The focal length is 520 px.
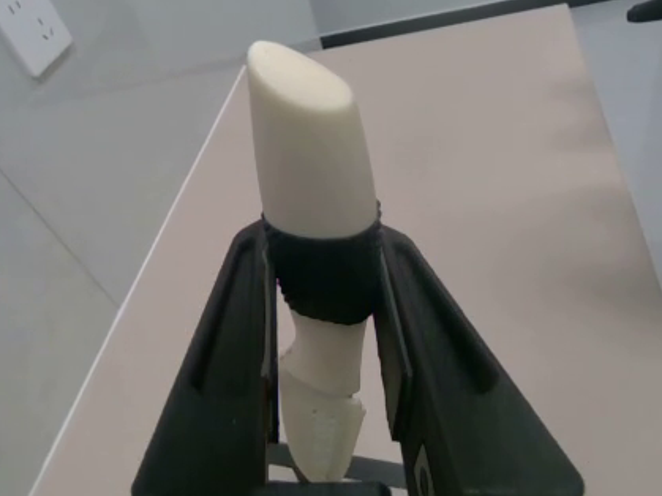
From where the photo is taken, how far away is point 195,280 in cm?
65.1

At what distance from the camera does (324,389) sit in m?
0.134

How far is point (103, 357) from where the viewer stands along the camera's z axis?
0.596 metres

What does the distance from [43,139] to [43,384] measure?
0.269 meters

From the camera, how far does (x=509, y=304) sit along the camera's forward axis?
519mm

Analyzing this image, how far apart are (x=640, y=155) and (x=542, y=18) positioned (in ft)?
3.702

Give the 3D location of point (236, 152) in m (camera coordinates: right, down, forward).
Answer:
(-0.157, -0.157, 0.837)

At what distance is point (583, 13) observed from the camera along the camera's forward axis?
247.7cm

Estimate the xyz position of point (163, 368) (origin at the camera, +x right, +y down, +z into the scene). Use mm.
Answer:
(-191, 137, 563)

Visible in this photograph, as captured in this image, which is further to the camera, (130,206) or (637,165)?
(637,165)

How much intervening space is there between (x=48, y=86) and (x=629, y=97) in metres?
2.059

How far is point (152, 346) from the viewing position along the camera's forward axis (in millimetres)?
590

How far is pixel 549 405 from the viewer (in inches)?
17.32

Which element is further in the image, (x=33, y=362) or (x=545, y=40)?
(x=545, y=40)

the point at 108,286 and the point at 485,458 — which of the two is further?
the point at 108,286

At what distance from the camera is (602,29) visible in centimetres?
235.6

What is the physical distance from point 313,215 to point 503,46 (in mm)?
887
